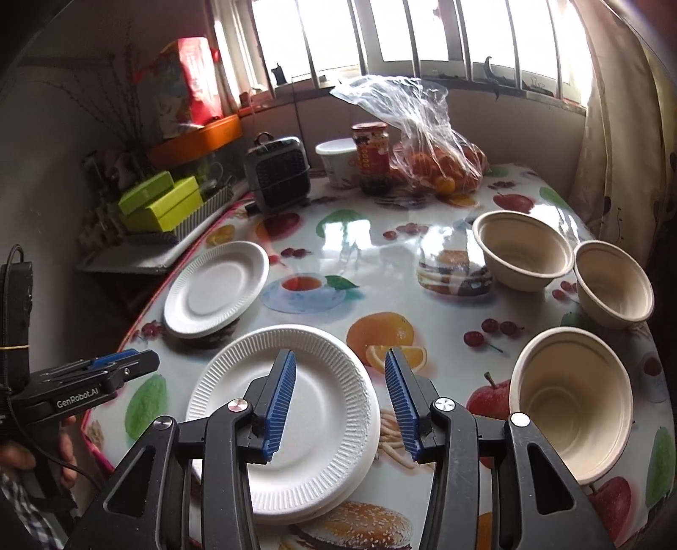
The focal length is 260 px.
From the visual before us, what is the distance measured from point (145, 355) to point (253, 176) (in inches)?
14.04

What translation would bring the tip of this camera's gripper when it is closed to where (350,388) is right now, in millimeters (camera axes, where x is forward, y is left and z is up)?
(70, -9, -43)

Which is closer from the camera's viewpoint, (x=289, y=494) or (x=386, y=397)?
(x=289, y=494)

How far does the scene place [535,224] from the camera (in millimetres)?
260

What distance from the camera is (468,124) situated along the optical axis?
51.3 centimetres

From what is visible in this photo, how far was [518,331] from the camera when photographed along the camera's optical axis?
21.6cm

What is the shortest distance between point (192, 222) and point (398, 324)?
1.715 feet

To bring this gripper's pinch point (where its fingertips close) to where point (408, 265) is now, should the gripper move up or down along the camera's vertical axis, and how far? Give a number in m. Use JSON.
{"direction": "up", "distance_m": 0.066}

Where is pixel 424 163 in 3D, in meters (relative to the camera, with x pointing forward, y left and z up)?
(0.425, -0.159, 0.231)

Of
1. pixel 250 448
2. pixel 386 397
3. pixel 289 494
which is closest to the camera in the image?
pixel 250 448

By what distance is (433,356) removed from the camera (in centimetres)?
22.1

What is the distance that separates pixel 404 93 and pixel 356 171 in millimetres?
199

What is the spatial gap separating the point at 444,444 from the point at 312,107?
2.586 feet

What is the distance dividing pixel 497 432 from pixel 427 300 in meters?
0.213

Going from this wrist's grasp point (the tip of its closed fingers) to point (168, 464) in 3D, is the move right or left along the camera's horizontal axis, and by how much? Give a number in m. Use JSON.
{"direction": "left", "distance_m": 0.046}

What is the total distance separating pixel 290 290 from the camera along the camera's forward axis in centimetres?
31.8

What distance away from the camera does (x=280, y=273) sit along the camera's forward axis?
346 millimetres

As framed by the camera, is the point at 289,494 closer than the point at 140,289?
Yes

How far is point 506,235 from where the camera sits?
0.929 feet

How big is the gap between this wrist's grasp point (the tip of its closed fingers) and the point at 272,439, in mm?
64

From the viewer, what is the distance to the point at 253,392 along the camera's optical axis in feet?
0.282

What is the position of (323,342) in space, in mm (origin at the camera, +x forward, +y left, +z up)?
(226, 13, -47)

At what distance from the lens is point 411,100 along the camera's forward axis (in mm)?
409

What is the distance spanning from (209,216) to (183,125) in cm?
29.5

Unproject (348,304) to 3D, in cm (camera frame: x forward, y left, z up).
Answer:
(28.6, -1.1, -1.7)

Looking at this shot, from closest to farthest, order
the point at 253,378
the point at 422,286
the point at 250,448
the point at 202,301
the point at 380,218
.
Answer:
the point at 250,448 < the point at 253,378 < the point at 422,286 < the point at 202,301 < the point at 380,218

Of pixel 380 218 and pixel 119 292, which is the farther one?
pixel 119 292
